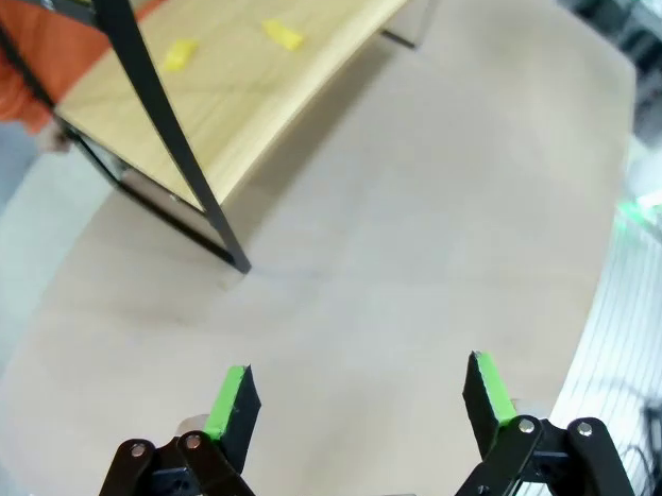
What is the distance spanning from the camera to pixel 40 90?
0.239 meters

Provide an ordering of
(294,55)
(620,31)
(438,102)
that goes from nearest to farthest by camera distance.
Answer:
1. (294,55)
2. (438,102)
3. (620,31)

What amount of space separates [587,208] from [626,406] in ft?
1.298

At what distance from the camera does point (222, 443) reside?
3.81 inches

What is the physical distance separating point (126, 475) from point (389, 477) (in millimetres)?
346

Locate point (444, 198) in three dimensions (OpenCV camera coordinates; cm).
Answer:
(13.7, -6.1, 44.8)

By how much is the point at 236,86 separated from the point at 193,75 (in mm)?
41

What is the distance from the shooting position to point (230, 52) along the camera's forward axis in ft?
0.957

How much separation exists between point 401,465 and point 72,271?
1.415ft

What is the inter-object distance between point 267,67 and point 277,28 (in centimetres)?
5.1

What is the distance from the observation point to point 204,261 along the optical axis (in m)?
0.402

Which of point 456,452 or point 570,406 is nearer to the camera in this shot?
point 456,452

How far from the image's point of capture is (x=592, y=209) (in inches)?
18.43

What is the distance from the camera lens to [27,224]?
122.9 cm

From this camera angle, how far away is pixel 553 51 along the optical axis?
0.563 meters

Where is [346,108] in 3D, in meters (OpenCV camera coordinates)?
(0.020, -0.180, 0.474)

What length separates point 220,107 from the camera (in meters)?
0.274

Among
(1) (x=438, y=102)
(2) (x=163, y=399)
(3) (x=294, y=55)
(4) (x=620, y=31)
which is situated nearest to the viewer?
(3) (x=294, y=55)

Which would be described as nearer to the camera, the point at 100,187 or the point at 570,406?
the point at 570,406

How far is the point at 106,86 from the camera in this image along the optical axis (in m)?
0.276

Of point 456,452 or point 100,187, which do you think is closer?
point 456,452

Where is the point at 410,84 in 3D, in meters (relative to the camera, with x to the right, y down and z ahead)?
(0.110, -0.230, 0.496)

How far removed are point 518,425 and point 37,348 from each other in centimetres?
48.3
